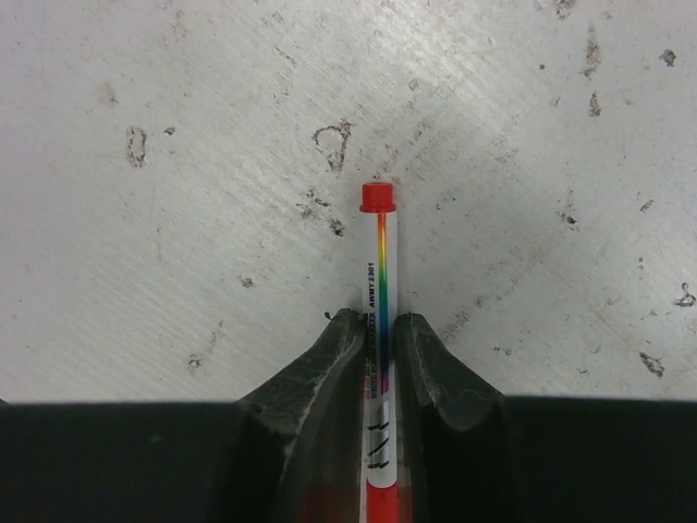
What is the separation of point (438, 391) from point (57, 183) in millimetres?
137

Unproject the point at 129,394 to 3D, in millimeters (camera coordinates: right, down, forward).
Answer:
(-77, 47, 173)

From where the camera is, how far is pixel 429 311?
0.149 metres

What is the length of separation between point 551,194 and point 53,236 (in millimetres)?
156

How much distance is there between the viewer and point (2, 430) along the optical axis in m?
0.033

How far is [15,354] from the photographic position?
0.174m

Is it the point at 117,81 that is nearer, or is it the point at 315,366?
the point at 315,366

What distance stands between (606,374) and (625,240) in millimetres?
45

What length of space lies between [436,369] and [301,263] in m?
0.071

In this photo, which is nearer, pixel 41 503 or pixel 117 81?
pixel 41 503

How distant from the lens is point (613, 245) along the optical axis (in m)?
0.135

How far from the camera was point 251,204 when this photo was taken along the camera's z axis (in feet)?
0.483

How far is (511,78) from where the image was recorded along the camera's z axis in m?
0.127

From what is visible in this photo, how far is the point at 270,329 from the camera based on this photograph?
158 mm

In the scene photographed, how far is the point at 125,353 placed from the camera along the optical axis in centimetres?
16.8

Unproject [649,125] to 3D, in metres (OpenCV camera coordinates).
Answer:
(0.085, -0.038, 0.125)

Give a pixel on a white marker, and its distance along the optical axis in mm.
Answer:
[380,255], 138 mm

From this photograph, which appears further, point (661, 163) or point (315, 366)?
point (661, 163)
